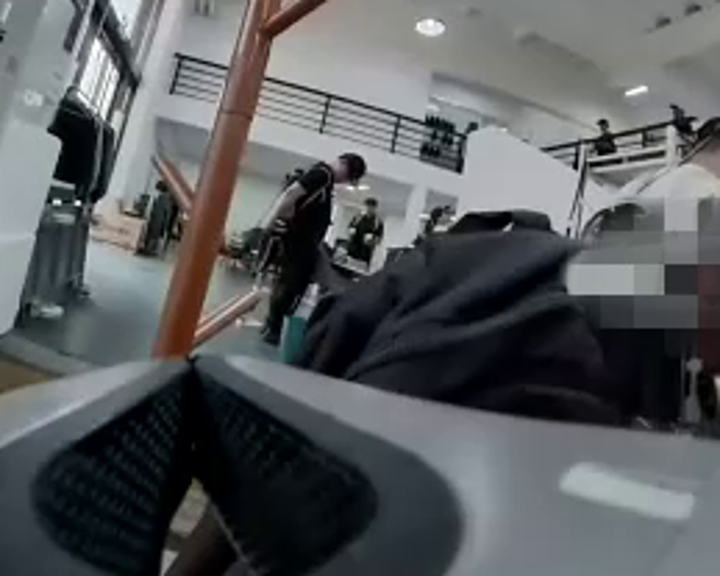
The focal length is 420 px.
Query: Can you tell how far the coat rack at x=259, y=48 is from the camera?
Result: 0.31 m.
Query: So how far is the coat rack at x=259, y=48 from the point at x=84, y=198?
Result: 3.24 m.
Query: The point at x=312, y=240 is less than 5 m from camera, true? Yes or no?
Result: Yes.
Query: Tell me the distance from the viewpoint to the point at x=473, y=98.
Result: 6.09 m.
Query: What is the distance between the camera and the point at x=382, y=168?
Result: 5.91 m.
Query: Could you estimate how far the point at x=9, y=368 is from the camera?
Result: 1.51 m.
Query: For the log: distance between the point at x=382, y=168 and the point at x=312, y=240?
Result: 3.10 m.
